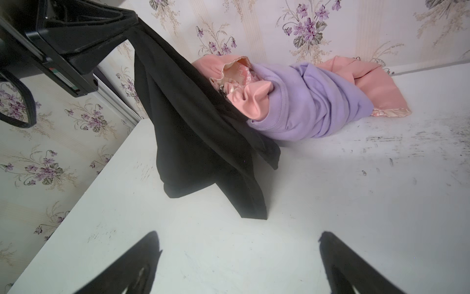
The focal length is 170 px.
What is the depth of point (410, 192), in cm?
21.7
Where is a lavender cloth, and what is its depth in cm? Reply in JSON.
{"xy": [315, 101], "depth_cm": 26.6}
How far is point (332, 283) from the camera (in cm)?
8.1
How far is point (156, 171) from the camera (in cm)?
47.8
